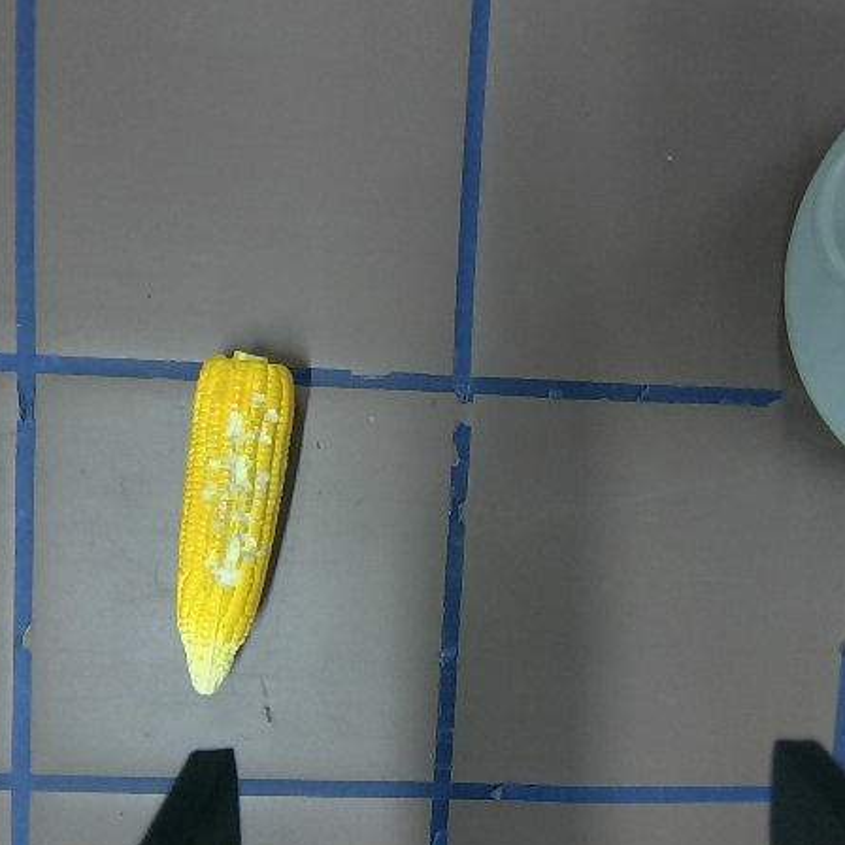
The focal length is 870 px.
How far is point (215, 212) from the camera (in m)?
0.474
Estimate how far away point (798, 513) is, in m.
0.509
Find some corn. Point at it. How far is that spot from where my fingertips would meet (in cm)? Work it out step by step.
Where the fingertips would meet: pixel (497, 765), depth ≈ 16.0 cm
Corn: pixel (246, 393), depth ≈ 44.4 cm
Forward = object depth − fingertip depth = 44.4 − 16.0 = 28.4 cm
Right of the fingertips ≈ -10.7 cm
Down from the fingertips ≈ -8.6 cm
Straight-line distance = √(forward² + right² + down²) = √(28.4² + (-10.7)² + (-8.6)²) = 31.5 cm
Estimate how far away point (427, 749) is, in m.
0.509
